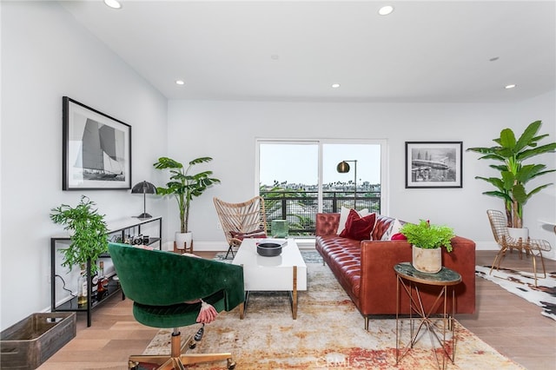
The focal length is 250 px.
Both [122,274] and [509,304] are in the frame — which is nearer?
[122,274]

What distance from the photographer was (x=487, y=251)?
15.8ft

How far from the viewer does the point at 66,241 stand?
2322 millimetres

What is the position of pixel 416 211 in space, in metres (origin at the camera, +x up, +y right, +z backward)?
(-0.52, 2.71, -4.94)

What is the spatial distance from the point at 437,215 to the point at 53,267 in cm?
575

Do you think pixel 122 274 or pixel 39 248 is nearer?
pixel 122 274

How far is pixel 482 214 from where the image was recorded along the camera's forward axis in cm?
493

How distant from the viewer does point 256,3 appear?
7.22 feet

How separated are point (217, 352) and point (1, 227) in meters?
1.80

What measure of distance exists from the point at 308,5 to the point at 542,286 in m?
4.15

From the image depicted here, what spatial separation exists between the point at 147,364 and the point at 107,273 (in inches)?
68.4

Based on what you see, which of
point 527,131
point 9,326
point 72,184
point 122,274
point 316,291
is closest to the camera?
point 122,274

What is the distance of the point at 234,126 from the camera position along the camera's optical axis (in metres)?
4.82

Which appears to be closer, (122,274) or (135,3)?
(122,274)

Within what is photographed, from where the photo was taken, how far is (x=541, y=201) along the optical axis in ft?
14.5

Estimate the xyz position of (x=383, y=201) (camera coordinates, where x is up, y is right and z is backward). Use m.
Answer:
(-0.34, 2.09, -5.01)

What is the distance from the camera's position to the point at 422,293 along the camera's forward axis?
2.02 m

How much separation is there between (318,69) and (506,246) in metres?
3.53

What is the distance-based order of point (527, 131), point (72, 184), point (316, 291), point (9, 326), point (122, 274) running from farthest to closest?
point (527, 131) → point (316, 291) → point (72, 184) → point (9, 326) → point (122, 274)

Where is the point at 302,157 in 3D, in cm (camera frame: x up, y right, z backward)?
(54, 49, -498)

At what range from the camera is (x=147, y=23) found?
8.14 ft

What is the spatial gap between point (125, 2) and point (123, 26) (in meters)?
0.41

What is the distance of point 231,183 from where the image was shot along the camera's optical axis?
15.8 feet
